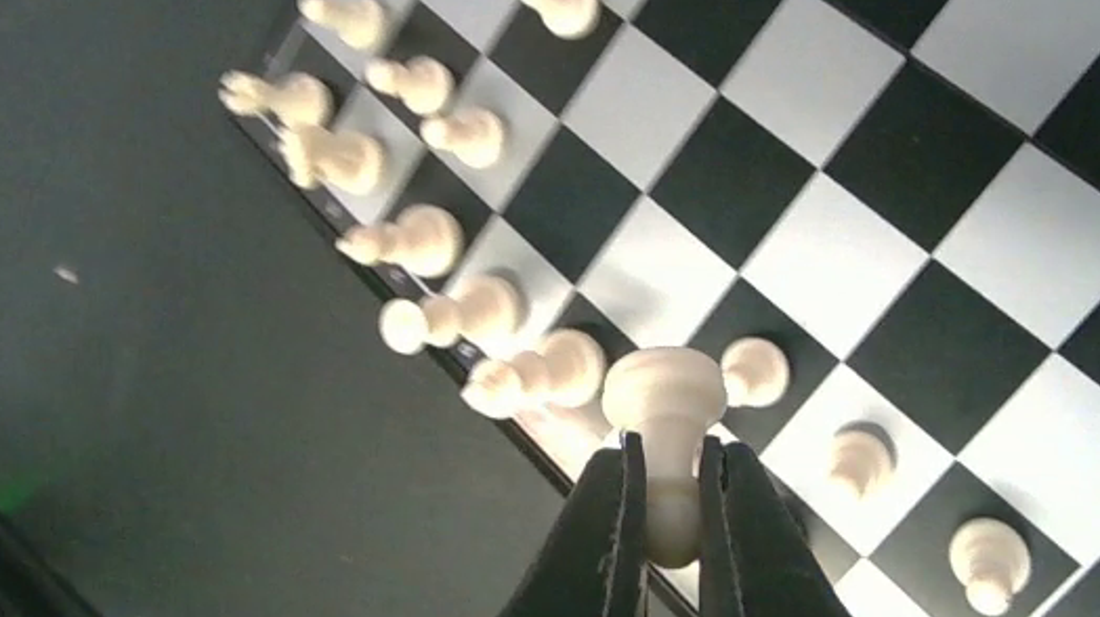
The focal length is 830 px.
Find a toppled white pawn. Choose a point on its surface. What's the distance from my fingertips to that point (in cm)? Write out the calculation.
Where the fingertips would meet: pixel (670, 487), depth ≈ 9.6 cm
Toppled white pawn: pixel (662, 393), depth ≈ 9.9 cm
Forward = object depth - fingertip depth = 9.9 - 9.6 = 0.3 cm
Right of the fingertips ≈ -0.1 cm
Down from the fingertips ≈ -1.0 cm
Straight-line distance = √(forward² + right² + down²) = √(0.3² + (-0.1)² + (-1.0)²) = 1.0 cm
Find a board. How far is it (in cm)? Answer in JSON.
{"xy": [1006, 179], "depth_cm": 17.5}
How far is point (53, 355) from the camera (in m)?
0.331
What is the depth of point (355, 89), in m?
0.248
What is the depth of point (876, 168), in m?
0.186
